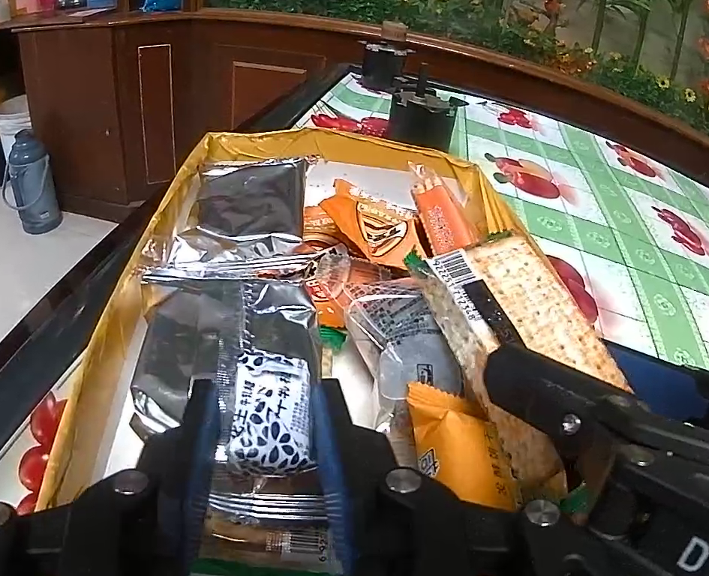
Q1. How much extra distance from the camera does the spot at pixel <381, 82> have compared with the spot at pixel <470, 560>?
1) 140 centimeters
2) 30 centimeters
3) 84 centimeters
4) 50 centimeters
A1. 4

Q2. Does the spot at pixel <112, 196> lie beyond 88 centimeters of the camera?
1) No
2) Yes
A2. 2

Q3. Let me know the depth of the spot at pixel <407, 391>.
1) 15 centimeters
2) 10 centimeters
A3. 1

